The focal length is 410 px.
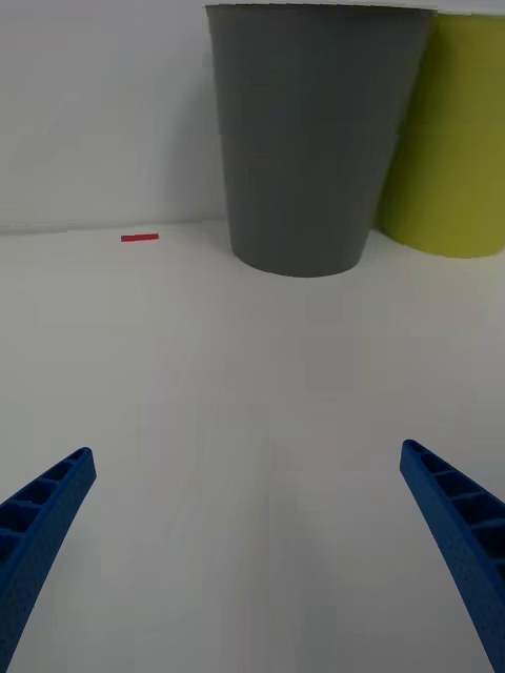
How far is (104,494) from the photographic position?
0.724 feet

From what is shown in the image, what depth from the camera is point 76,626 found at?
16.7 centimetres

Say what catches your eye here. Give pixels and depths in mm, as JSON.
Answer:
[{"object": "gray bin", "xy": [304, 136], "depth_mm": 350}]

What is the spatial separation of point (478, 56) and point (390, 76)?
0.108 meters

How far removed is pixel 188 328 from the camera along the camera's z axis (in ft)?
1.167

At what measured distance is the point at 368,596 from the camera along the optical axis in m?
0.179

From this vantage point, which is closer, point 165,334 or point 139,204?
point 165,334

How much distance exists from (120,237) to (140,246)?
0.141 ft

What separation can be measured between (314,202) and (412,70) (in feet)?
0.438

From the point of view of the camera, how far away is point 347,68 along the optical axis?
314 mm

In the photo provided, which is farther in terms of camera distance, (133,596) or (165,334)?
(165,334)

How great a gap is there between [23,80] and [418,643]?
565 mm

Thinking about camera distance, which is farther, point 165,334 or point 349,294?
point 349,294

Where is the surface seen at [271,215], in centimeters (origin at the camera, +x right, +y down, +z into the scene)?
(2.0, -12.1, 40.5)

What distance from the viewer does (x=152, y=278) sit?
0.430m

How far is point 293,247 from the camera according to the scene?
0.420 metres

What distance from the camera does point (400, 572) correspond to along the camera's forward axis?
0.188m

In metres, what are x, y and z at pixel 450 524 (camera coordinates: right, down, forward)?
(0.050, 0.046, 0.102)
